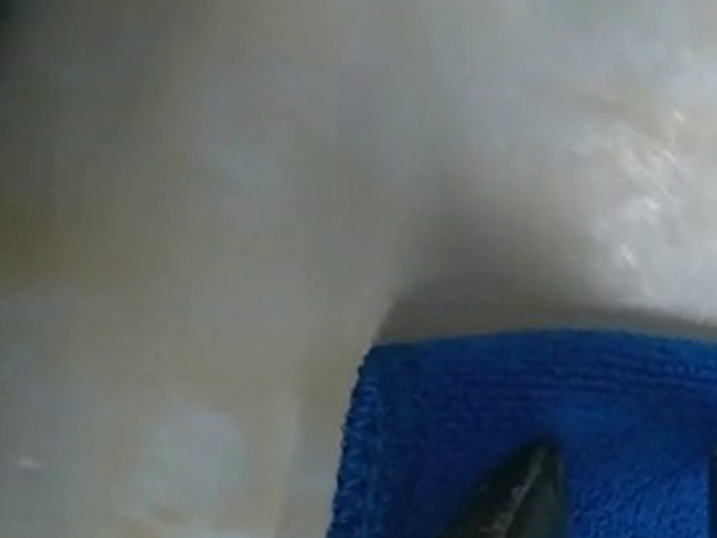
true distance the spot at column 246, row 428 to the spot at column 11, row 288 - 3 cm
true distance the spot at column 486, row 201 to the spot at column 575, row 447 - 4 cm
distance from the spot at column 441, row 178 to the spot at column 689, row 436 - 5 cm
